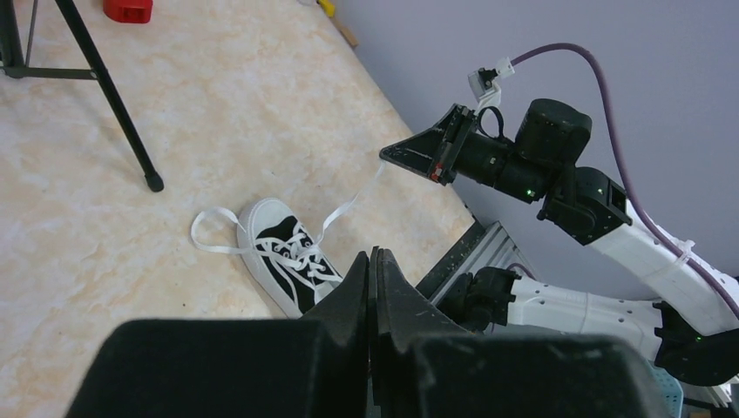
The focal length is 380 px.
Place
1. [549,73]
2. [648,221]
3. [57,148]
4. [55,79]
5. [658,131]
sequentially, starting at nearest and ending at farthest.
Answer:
1. [648,221]
2. [57,148]
3. [55,79]
4. [658,131]
5. [549,73]

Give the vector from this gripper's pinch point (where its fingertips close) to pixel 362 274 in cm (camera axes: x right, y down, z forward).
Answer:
(-0.4, 0.1, -3.5)

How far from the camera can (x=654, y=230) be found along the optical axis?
1.396 feet

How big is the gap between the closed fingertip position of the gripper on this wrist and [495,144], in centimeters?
35.4

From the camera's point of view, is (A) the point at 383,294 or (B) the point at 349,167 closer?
(A) the point at 383,294

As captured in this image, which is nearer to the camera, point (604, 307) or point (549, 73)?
point (604, 307)

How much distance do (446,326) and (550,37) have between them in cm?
76.9

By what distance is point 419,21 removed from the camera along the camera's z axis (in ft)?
2.711

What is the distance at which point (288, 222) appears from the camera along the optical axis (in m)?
0.546

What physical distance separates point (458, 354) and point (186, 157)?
0.591m

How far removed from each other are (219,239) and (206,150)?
143 mm

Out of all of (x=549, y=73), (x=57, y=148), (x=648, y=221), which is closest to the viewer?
(x=648, y=221)

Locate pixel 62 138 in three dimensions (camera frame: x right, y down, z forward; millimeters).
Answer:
(-388, -87, 461)

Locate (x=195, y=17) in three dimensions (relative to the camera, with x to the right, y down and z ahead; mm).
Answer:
(-316, -336, 655)

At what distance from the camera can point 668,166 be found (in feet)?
2.202

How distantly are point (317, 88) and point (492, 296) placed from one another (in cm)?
51.4

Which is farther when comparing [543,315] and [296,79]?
[296,79]

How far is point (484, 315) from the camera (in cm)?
58.7

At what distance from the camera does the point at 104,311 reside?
0.416 m

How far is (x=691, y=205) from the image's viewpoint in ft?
2.217

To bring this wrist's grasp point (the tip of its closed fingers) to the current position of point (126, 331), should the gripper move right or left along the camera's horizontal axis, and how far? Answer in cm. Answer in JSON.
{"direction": "left", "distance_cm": 2.2}

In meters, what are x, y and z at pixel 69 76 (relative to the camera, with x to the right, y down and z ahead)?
(-0.342, -0.148, 0.415)

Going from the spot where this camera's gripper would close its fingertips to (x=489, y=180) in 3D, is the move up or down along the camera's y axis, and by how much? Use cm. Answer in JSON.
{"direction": "up", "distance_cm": 5.4}

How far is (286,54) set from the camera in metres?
0.746

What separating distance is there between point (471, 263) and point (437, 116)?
356mm

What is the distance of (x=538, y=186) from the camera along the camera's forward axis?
0.441 meters

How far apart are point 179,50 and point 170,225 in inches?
12.15
